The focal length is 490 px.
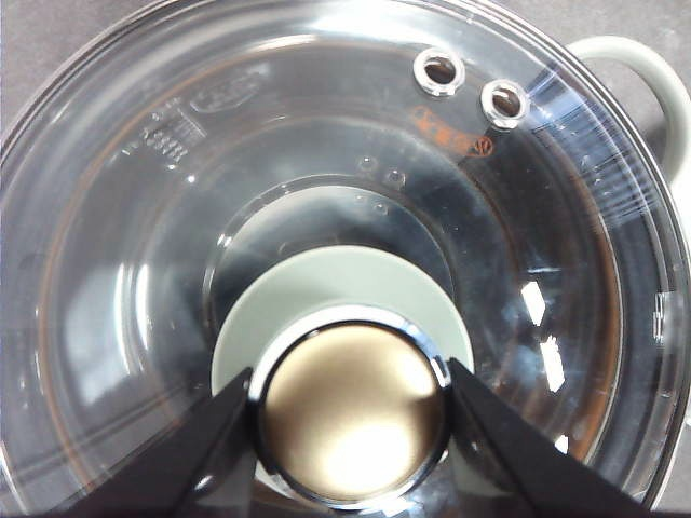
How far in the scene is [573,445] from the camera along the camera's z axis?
0.190 m

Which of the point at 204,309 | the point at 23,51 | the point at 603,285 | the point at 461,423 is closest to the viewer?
the point at 461,423

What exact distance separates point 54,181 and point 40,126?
1.8cm

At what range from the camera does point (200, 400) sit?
0.769ft

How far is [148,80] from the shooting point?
156mm

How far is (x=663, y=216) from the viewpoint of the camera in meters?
0.171

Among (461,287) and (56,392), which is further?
(461,287)

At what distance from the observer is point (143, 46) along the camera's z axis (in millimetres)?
149

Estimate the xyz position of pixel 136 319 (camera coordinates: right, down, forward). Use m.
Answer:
(-0.097, 0.027, 0.215)

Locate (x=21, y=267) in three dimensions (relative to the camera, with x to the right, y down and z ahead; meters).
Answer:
(-0.109, 0.003, 0.158)

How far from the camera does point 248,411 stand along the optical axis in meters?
0.093

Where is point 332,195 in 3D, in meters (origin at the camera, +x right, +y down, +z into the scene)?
(-0.014, -0.032, 0.252)

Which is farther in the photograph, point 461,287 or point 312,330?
point 461,287

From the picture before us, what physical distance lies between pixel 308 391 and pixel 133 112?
0.118 m

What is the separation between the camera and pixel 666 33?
12.27 inches

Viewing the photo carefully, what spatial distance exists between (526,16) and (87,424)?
317 millimetres

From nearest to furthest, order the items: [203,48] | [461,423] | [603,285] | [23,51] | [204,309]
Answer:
[461,423] → [203,48] → [603,285] → [204,309] → [23,51]

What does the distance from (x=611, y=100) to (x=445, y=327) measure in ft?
0.346

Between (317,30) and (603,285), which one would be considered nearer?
(317,30)

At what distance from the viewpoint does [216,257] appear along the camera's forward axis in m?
0.243

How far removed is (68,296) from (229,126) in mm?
86

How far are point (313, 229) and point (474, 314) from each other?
93mm

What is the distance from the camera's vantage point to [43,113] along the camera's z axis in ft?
0.477
